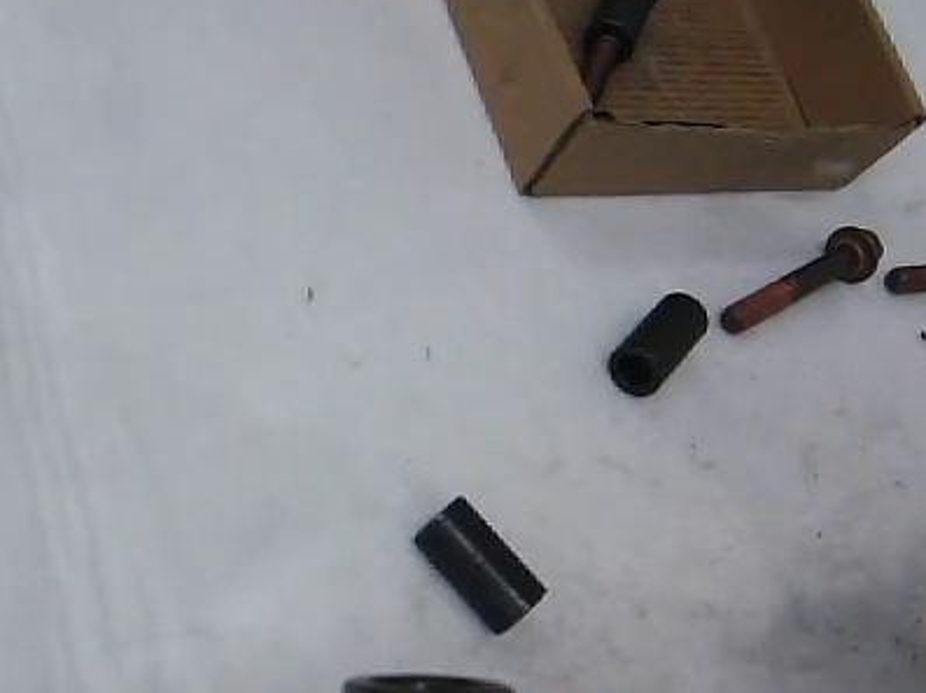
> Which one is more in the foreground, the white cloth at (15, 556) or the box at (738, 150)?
The white cloth.
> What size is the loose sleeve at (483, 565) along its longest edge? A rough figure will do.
3 centimeters.
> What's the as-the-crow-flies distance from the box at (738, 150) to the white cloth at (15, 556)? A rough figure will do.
26 centimeters.
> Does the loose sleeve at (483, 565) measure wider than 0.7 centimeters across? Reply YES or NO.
YES.
